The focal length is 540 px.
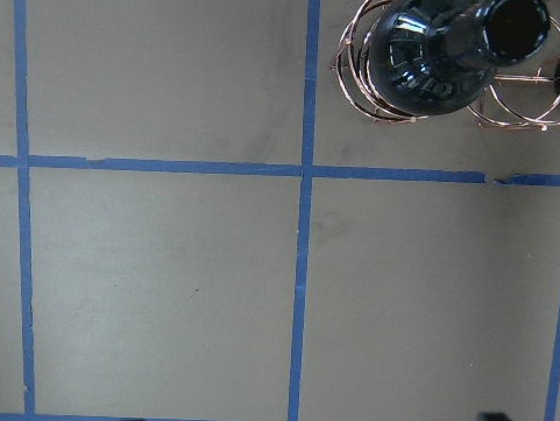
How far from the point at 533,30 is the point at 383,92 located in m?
0.112

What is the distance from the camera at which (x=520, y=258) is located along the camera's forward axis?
479mm

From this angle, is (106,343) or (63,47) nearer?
(63,47)

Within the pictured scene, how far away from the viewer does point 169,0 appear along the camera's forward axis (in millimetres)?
447

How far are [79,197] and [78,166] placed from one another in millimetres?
27

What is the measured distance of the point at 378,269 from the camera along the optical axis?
1.572ft

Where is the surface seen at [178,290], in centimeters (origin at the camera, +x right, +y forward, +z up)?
(-9.1, 48.0, -7.2)

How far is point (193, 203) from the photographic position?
18.49 inches

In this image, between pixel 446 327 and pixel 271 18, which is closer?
pixel 271 18

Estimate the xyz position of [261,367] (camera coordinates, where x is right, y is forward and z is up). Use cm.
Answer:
(-1.7, 49.1, -14.4)

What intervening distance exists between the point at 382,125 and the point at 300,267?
142 millimetres

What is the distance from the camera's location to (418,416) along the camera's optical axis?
49.8 cm

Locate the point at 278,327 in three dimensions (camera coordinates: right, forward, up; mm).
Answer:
(-1, 485, -106)

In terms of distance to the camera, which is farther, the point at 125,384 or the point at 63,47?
the point at 125,384

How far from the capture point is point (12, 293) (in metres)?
0.479

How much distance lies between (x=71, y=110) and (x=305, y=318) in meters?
0.273

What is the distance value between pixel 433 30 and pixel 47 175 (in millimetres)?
344

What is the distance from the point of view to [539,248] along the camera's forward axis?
47.8cm

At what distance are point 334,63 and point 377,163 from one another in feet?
0.302

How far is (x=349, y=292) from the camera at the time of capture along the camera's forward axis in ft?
1.581

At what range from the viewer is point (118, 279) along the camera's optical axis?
0.478 m
